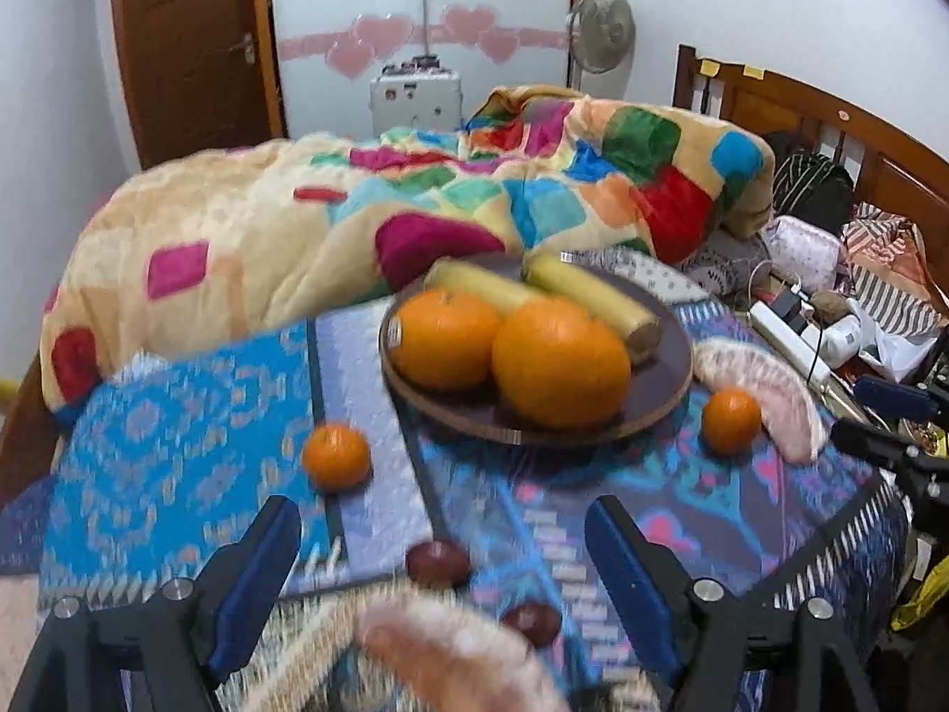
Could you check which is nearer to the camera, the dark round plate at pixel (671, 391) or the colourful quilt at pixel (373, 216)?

The dark round plate

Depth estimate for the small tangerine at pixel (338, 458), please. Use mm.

Around 194 millimeters

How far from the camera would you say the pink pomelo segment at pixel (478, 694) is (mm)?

Around 117 millimeters

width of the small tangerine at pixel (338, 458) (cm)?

Around 3.5 centimeters

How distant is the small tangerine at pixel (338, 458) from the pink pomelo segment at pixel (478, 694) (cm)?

Around 12.0 centimeters

